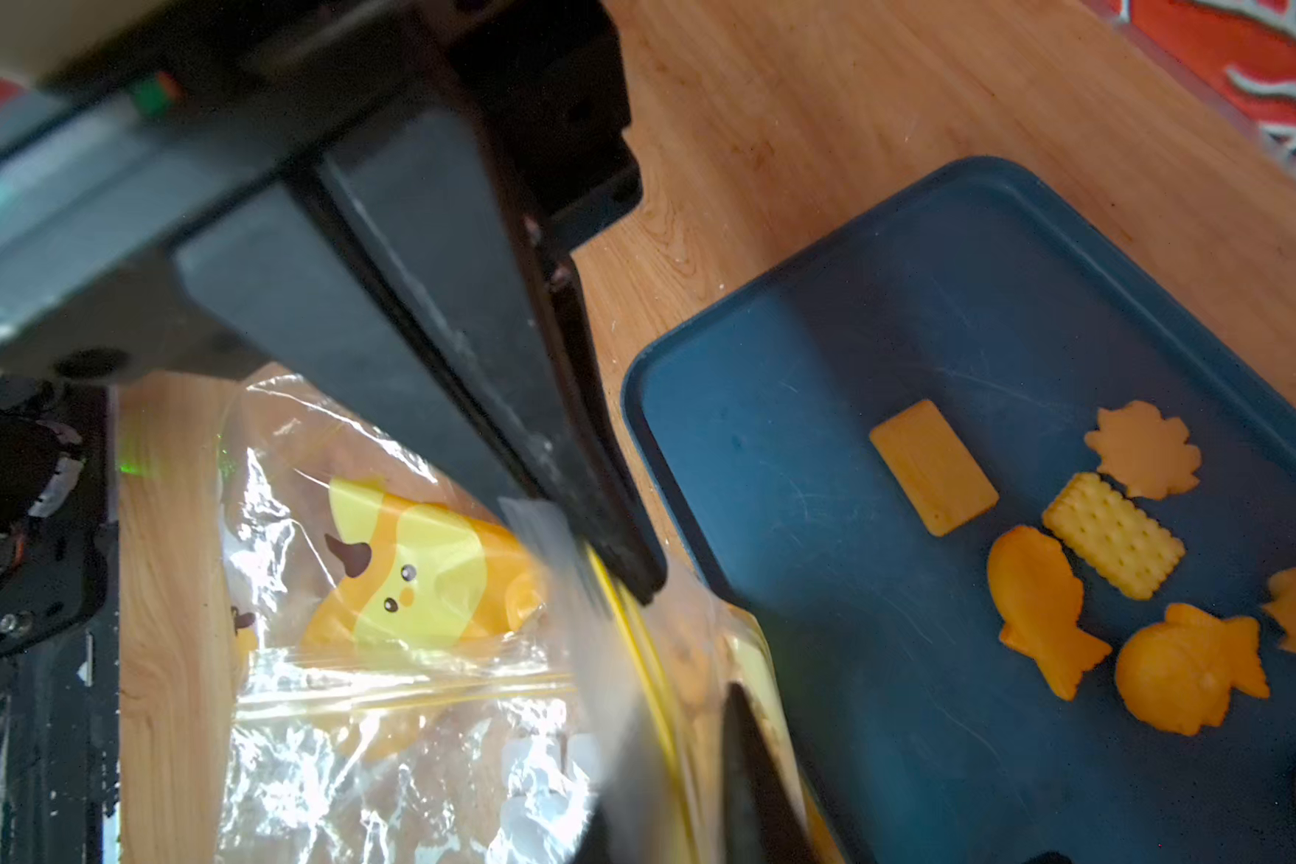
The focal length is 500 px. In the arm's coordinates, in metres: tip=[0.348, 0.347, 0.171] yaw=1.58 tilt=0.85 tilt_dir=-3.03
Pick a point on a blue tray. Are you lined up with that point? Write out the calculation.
Blue tray: at (966, 299)
Spot straight below the gripper: (695, 714)
Offset right in the picture ≈ 0.134 m
Offset up in the picture ≈ 0.178 m
Picture right, in the arm's axes = (cos(yaw), sin(yaw)) = (cos(1.58), sin(1.58)) = (-0.009, 1.000)
Picture up, in the arm's axes = (-sin(yaw), cos(yaw)) = (-1.000, -0.009)
Move = offset right × picture right + offset up × picture up = 0.134 × (-0.009, 1.000) + 0.178 × (-1.000, -0.009) = (-0.179, 0.132) m
Target = tip + move = (0.348, 0.347) + (-0.179, 0.132) = (0.169, 0.479) m
Length of the move = √((-0.179)² + 0.132²) = 0.222 m
Lined up (within 0.02 m)? 0.222 ≥ 0.02, so no
